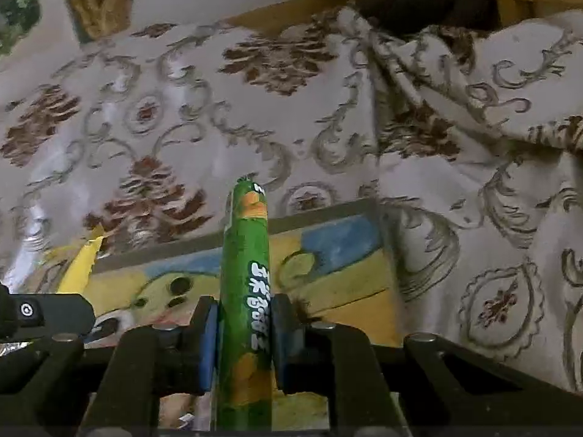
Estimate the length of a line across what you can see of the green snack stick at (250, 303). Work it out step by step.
Actual size ≈ 1.4 cm
Edge pixels: (221, 303), (268, 304)
Size in the image = √((268 - 221)² + (304 - 303)²) = 47 px
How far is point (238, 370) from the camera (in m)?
0.111
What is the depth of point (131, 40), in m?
0.744
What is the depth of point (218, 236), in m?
0.407
